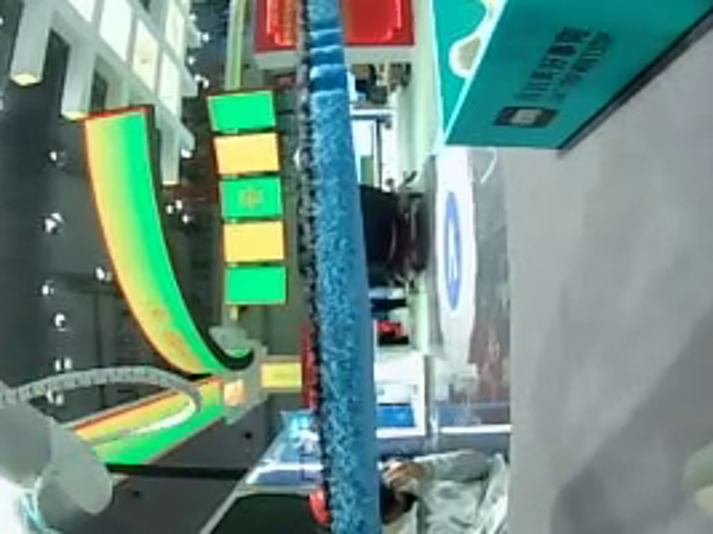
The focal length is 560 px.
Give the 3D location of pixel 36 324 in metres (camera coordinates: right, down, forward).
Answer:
(-4.202, 0.644, 6.571)

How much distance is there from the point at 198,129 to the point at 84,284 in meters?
2.933

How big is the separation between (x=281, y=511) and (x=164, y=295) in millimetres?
3637

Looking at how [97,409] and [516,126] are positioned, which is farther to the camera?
[97,409]

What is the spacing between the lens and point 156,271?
7742 mm

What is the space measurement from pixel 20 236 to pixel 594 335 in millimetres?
7351

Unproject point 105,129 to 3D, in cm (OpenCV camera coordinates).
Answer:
(-354.5, -203.6, 737.8)

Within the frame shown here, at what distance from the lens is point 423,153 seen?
23.299 ft

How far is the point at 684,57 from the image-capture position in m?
0.339

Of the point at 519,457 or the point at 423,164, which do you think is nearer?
the point at 519,457

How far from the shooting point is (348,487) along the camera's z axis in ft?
0.268

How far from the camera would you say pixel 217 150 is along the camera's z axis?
8.159 metres

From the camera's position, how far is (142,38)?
812.3 centimetres

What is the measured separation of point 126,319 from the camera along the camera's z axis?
823.2 cm

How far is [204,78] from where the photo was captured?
8673mm

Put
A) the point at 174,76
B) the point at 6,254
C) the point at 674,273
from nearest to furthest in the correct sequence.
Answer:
the point at 674,273 < the point at 6,254 < the point at 174,76

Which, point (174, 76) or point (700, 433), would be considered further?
point (174, 76)

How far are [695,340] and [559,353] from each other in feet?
0.992

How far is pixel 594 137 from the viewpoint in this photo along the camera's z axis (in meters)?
0.528

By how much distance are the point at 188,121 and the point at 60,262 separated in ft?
9.817

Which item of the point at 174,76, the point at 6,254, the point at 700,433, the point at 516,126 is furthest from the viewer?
the point at 174,76

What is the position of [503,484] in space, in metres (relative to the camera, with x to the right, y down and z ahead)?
(0.524, 0.763, 1.859)

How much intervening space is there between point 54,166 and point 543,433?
7.783 metres
